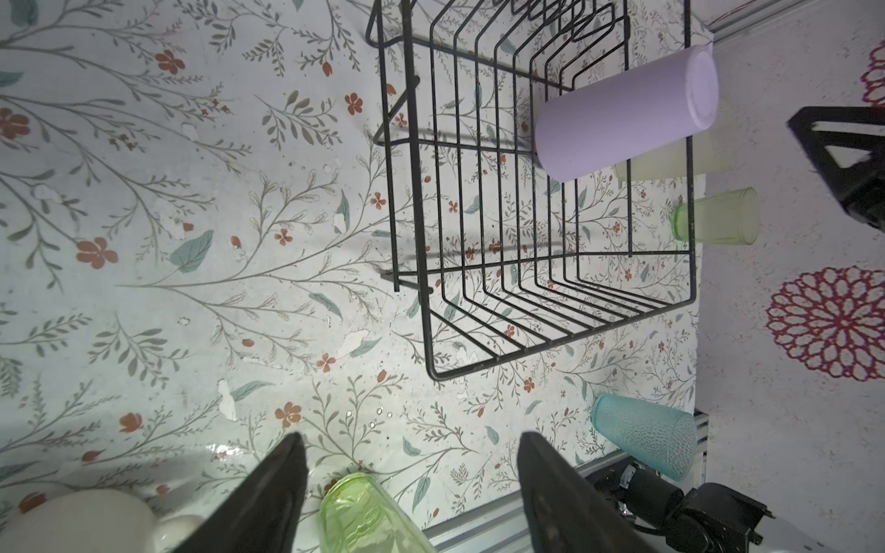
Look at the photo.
Would the gripper have to move left or right to meet the frosted tumbler at <652, 431>? Horizontally, the frosted tumbler at <652, 431> is offset from the gripper to the right.
Which one's closer to the fingers, the rack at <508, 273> or the pale green tumbler at <364, 523>? Comparing the rack with the pale green tumbler at <364, 523>, the fingertips are nearer to the pale green tumbler.
How far away does the frosted tumbler at <652, 431> sit from the point where this was shot? Along the camera's viewing axis, the frosted tumbler at <652, 431> is 385 mm out.
